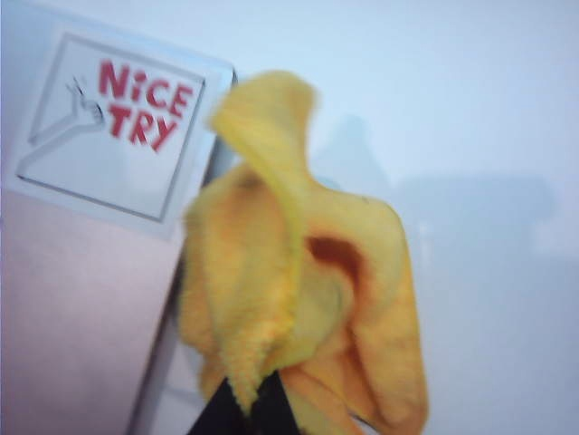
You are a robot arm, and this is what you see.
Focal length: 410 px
Along the viewing direction, how far away is the surface at (114, 236)? Give it in mm.
=> 211 mm
The surface at (22, 358) — depth? Give it in mm.
=> 210 mm
Depth estimate for the surface at (35, 160), please. Give it in mm.
=> 211 mm
Where along the depth axis is the surface at (522, 94), counting from the camera? Give it in mm.
=> 233 mm
